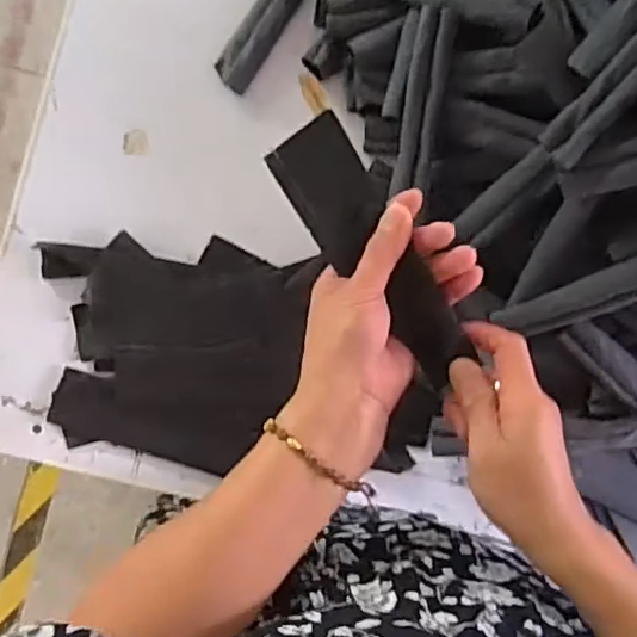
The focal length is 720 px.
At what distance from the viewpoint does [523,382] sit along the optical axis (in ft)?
1.381

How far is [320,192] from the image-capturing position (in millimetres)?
449

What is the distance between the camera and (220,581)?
0.390 meters

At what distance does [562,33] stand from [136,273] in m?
0.417

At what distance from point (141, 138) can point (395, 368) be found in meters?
0.364

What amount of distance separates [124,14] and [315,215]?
0.345 metres

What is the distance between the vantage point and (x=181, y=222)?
666mm

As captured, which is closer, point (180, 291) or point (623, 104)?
point (623, 104)

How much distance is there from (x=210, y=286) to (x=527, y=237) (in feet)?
0.939

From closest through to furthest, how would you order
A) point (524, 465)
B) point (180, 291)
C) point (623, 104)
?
point (524, 465)
point (623, 104)
point (180, 291)

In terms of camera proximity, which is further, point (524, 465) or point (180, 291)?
point (180, 291)

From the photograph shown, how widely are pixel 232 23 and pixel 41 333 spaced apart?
1.094 ft

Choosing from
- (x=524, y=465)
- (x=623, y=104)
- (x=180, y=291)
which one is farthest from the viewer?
(x=180, y=291)

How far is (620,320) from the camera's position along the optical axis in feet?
2.096

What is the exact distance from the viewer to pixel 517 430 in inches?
16.20

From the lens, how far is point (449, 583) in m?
0.408

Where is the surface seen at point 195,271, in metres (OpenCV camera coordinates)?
(-0.114, -0.043, 0.664)

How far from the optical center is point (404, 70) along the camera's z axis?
1.992 feet

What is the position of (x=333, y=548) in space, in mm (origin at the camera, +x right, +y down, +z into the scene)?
(10, 147, 458)

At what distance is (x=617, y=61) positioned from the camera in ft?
1.642

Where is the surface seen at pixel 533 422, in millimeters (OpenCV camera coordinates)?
(124, 60, 409)

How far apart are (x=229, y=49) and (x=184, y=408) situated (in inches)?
13.15
